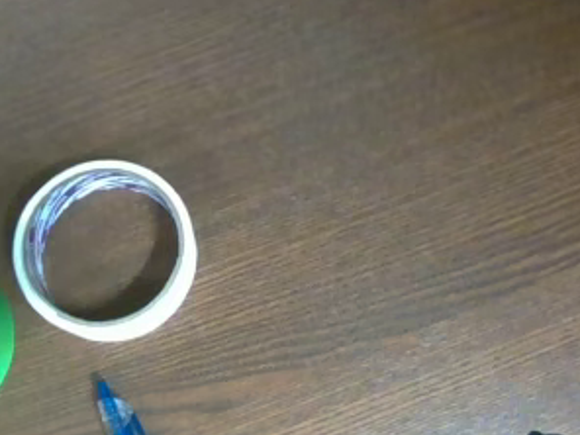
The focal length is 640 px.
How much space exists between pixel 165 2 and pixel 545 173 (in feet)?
0.775

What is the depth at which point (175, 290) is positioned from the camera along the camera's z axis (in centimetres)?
30.2

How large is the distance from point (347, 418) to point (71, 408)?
0.137m

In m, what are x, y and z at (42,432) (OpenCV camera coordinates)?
(-0.123, 0.106, 0.301)

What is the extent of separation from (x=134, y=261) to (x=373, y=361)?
13.2cm

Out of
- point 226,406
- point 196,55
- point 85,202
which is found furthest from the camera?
point 196,55

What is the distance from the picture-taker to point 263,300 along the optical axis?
12.88 inches

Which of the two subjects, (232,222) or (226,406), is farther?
(232,222)

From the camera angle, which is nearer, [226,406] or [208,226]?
[226,406]

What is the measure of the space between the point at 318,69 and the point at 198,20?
0.077m

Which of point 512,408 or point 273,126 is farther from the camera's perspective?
point 273,126

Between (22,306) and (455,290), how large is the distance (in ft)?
0.735

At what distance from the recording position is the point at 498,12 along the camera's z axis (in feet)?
1.266

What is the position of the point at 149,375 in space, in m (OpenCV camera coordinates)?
(-0.071, 0.079, 0.312)

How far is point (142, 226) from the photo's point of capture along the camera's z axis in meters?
0.334

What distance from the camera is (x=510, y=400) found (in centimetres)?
32.0

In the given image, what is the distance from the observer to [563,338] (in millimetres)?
331

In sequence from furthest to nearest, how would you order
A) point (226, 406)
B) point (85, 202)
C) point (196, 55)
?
point (196, 55) → point (85, 202) → point (226, 406)

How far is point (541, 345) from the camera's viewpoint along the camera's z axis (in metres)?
0.329

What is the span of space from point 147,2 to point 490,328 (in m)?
0.266

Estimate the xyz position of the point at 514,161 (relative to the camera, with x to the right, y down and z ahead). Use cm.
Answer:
(12.0, -3.0, 35.8)

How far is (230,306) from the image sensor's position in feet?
1.066

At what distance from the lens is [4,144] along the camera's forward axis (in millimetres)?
345
